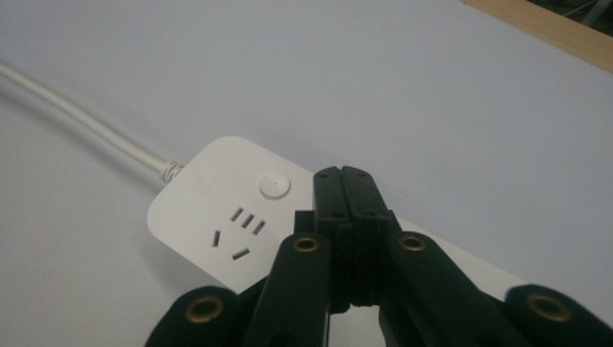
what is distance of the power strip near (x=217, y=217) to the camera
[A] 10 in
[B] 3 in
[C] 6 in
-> [C] 6 in
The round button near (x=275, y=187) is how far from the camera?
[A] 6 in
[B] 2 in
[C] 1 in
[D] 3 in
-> [A] 6 in
